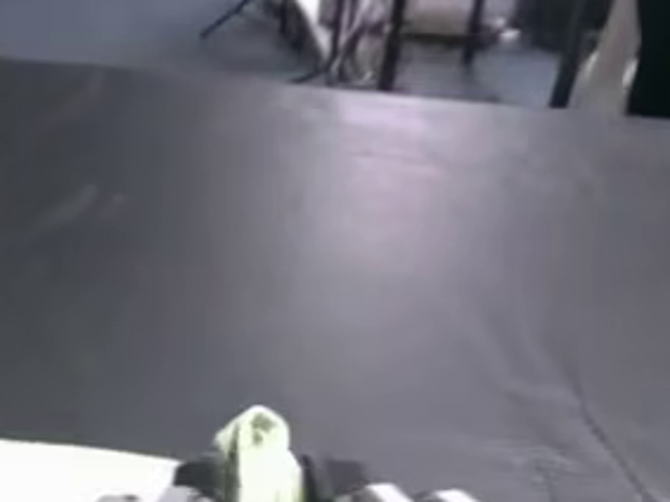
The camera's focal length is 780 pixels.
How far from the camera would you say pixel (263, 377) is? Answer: 26.9 centimetres.
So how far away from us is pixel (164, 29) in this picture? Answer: 337.4 centimetres.
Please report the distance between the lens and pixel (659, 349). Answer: 31.2 centimetres.
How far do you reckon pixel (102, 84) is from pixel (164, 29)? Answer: 307.8 centimetres.
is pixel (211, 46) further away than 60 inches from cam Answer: Yes.
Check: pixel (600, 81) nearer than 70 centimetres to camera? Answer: No.
